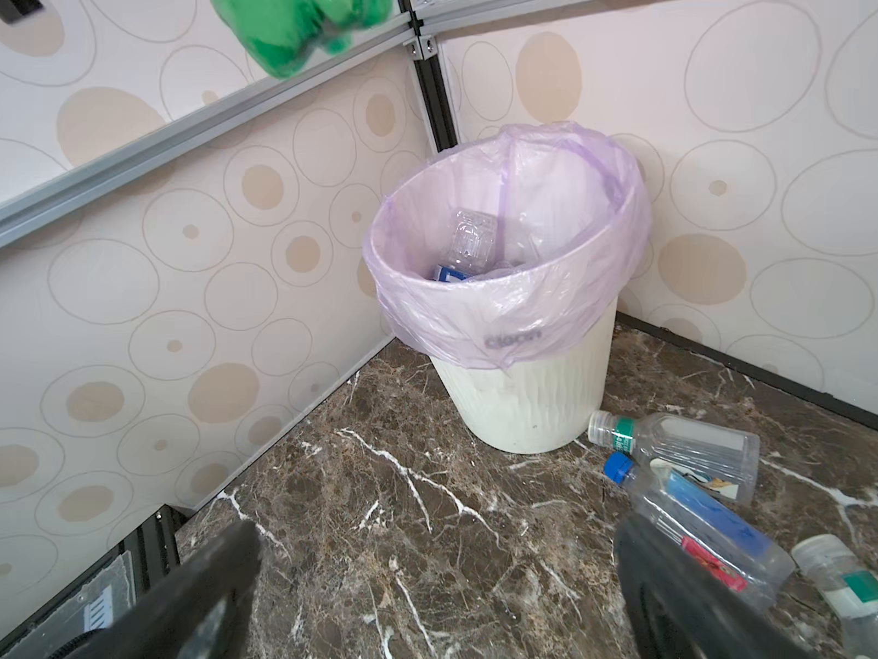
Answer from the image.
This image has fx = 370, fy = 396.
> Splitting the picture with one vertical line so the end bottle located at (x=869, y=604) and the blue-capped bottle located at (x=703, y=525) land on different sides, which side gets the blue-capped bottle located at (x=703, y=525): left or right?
left
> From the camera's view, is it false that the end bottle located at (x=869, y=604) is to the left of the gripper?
yes
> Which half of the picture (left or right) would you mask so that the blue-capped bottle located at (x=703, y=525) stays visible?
left
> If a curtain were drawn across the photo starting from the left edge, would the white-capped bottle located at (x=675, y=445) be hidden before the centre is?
no
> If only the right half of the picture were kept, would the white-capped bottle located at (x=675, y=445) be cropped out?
no
